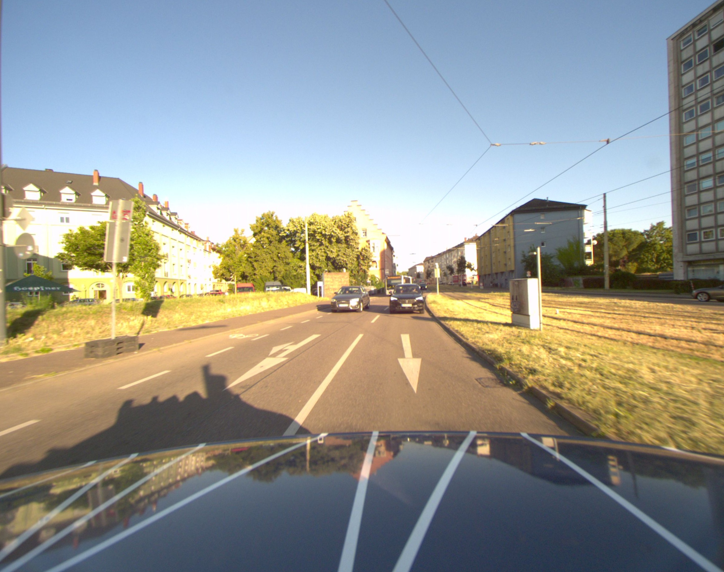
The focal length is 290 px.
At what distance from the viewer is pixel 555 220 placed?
178 feet

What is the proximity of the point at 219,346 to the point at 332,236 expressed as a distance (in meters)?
43.9

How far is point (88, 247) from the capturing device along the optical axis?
22563 millimetres

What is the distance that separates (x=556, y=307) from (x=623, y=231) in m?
53.2

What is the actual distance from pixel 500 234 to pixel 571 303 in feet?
160

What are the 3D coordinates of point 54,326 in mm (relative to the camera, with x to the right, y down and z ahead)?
(-8541, 1135, 8499)

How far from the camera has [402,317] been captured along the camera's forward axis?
15.3m

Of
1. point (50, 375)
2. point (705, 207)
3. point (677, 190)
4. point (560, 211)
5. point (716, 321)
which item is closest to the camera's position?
point (50, 375)

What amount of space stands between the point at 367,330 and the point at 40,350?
340 inches

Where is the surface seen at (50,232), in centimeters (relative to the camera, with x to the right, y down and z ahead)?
(-4243, -733, 4184)

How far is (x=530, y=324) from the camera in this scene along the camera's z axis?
834 cm

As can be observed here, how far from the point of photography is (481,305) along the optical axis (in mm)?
20915

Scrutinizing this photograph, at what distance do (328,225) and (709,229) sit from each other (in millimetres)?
50377

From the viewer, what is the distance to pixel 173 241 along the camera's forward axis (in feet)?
180

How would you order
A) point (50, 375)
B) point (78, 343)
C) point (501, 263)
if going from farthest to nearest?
point (501, 263)
point (78, 343)
point (50, 375)

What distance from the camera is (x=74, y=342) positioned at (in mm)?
8103

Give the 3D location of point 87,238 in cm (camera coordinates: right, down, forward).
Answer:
(-2071, -358, 2304)

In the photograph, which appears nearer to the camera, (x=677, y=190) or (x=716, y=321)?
(x=716, y=321)

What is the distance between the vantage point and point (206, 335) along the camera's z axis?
9.91 m

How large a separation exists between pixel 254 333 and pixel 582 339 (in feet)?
35.7

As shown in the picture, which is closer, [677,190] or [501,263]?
[677,190]

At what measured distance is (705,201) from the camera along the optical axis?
31192mm

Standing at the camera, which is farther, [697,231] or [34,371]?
[697,231]
